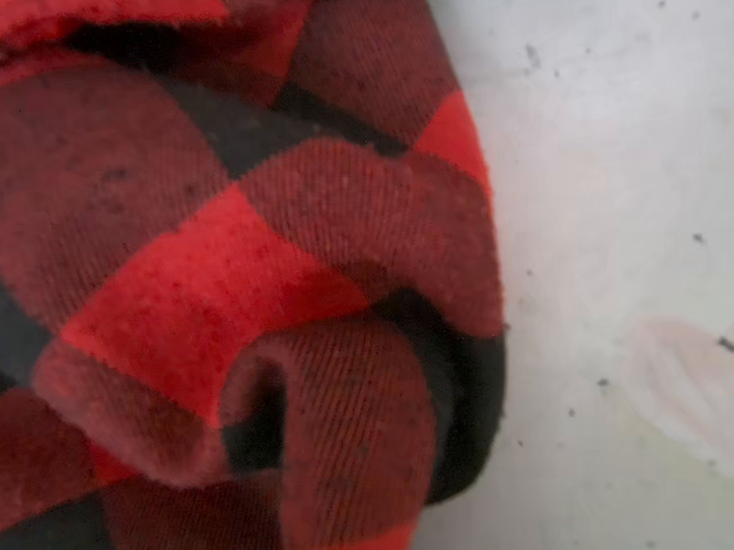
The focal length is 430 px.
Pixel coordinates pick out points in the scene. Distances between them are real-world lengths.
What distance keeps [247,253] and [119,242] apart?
2.0 centimetres

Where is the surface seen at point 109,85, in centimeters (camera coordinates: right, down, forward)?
(-4.4, -3.0, 7.0)

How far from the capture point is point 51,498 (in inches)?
3.46

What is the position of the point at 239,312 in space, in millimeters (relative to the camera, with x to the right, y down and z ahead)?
(-21, 6, 69)

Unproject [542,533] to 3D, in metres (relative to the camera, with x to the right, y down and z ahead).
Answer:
(0.039, 0.054, 0.099)

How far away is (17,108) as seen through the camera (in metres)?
0.07

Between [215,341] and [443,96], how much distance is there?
2.50 inches

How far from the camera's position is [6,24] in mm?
68

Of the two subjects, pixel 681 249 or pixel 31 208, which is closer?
pixel 31 208

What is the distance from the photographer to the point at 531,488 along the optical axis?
10.0 cm

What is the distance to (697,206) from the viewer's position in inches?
3.83

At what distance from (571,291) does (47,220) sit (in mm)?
104

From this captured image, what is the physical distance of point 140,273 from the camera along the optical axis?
6.5 cm

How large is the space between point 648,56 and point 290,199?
0.09 meters

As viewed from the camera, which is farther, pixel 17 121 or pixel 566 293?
pixel 566 293

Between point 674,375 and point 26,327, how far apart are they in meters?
0.12

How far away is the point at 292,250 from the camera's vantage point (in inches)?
2.70

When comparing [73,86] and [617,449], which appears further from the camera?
[617,449]

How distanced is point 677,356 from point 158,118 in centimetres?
11.1

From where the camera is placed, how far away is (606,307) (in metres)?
0.10

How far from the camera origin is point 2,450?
0.299 feet
